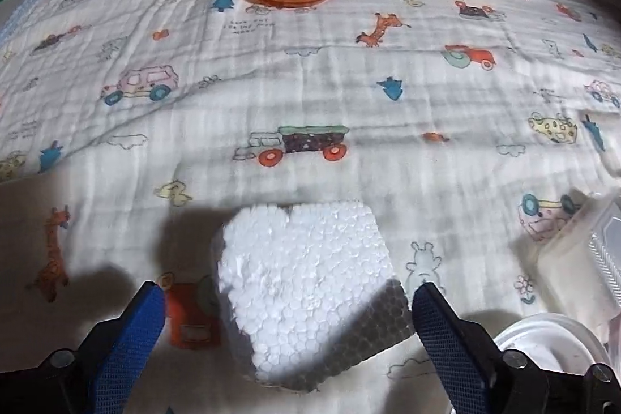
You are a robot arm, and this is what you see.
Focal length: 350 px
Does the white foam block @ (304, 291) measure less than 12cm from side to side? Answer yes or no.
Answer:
yes
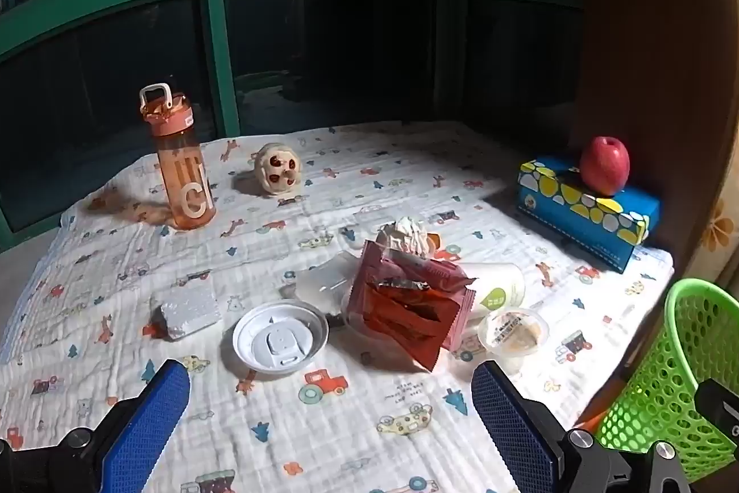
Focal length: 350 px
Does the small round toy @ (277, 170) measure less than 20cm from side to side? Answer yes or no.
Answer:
yes
